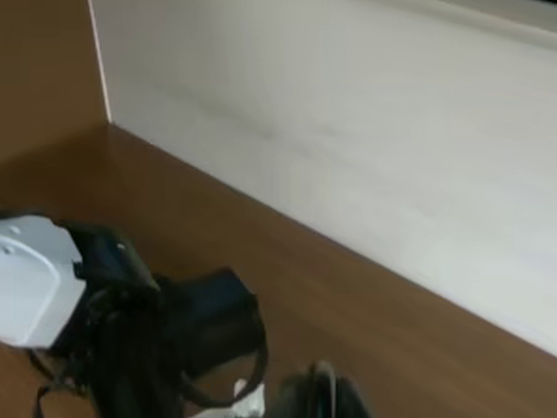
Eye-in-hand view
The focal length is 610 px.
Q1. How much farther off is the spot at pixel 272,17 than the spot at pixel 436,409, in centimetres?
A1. Behind the spot at pixel 436,409, at a greater camera distance, sits the spot at pixel 272,17, by 13.4 centimetres.

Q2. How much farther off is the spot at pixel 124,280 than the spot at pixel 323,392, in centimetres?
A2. Behind the spot at pixel 323,392, at a greater camera distance, sits the spot at pixel 124,280, by 28.0 centimetres.

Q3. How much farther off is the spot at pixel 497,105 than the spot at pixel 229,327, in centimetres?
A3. Behind the spot at pixel 229,327, at a greater camera distance, sits the spot at pixel 497,105, by 20.0 centimetres.

